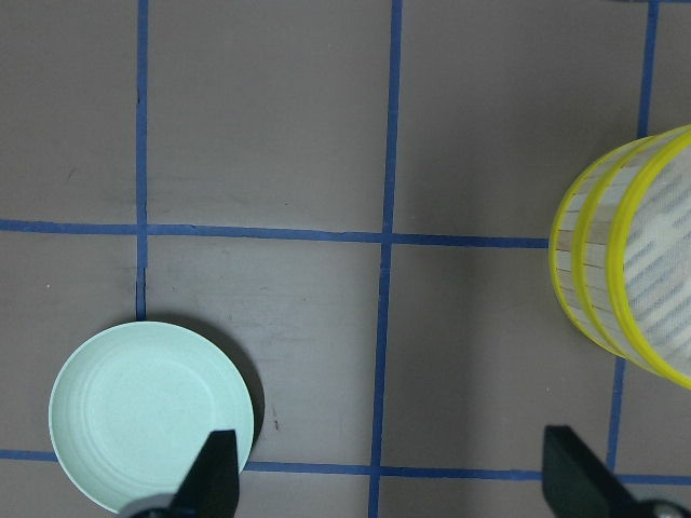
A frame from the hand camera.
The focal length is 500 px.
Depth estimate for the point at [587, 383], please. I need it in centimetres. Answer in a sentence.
Looking through the camera, the point at [587, 383] is about 50.6 centimetres away.
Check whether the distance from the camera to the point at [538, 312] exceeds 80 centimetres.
nope
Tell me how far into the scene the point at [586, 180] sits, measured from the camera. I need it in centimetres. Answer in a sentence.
The point at [586, 180] is at a depth of 46.3 centimetres.
